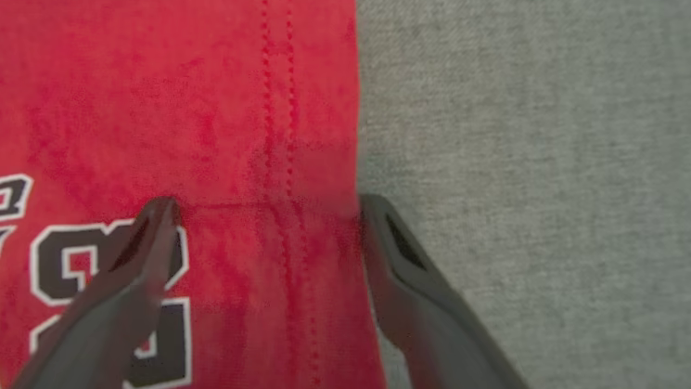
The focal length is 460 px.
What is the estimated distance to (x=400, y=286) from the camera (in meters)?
0.086

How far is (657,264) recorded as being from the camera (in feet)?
0.387

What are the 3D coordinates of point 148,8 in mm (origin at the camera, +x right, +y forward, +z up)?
(-45, 98, 43)

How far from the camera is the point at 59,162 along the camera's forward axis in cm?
9.2

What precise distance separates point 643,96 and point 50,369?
133mm

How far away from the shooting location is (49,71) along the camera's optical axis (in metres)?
0.093

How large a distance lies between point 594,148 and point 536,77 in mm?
20

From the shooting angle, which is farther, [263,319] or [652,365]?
[652,365]

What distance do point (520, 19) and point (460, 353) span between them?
7.8cm

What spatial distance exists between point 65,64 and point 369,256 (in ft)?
0.264

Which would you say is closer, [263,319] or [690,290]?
[263,319]

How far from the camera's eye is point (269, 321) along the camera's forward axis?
96 millimetres

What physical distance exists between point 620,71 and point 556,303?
5.5 centimetres

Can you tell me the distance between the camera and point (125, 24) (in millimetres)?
97

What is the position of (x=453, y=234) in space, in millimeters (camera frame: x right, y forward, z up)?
(23, 109, -9)

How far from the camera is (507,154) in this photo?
0.366ft

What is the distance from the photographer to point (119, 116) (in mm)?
95

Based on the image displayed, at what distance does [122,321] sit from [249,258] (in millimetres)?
31

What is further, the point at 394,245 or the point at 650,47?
the point at 650,47

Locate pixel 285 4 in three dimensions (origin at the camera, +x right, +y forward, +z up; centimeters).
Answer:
(-1.3, 10.2, 4.3)

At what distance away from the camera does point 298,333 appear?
9.7 cm
